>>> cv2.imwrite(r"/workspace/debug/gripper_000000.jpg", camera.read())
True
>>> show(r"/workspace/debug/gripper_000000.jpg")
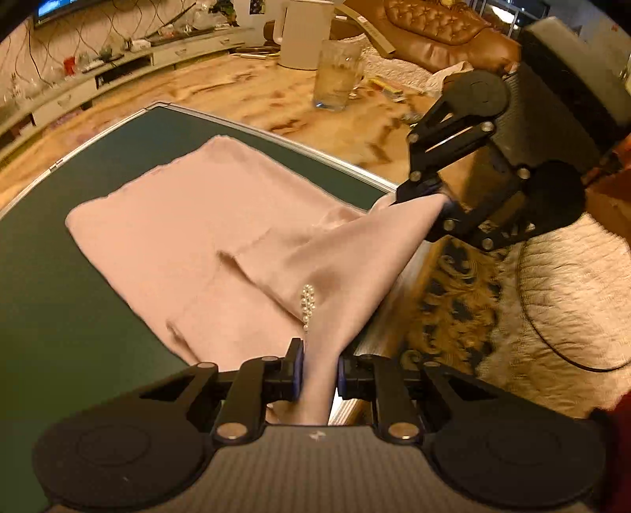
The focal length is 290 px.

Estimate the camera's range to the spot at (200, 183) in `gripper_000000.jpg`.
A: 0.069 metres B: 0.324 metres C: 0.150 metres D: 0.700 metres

B

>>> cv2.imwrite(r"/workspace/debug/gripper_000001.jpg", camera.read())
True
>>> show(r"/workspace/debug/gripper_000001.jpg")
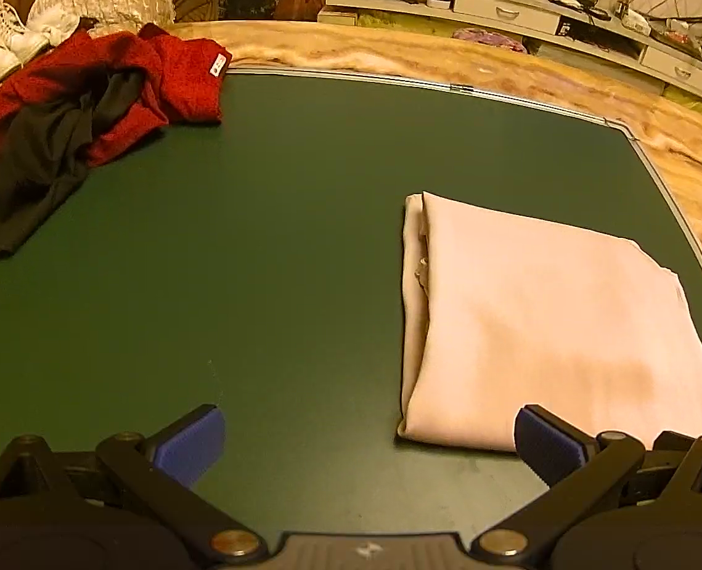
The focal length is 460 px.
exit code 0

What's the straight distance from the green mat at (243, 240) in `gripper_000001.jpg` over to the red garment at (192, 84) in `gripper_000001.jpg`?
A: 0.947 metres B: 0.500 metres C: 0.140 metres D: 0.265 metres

D

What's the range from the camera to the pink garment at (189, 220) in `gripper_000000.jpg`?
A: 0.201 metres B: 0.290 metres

B

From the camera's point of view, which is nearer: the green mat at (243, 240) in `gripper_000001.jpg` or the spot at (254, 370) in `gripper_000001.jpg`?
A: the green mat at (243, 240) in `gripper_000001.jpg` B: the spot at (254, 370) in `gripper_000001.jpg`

B

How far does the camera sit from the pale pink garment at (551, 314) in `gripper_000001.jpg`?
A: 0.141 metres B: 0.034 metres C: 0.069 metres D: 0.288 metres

D

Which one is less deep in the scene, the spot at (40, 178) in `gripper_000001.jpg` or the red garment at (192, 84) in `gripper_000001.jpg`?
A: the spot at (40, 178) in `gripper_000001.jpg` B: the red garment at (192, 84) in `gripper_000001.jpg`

A

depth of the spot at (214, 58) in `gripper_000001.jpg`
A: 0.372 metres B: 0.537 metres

B

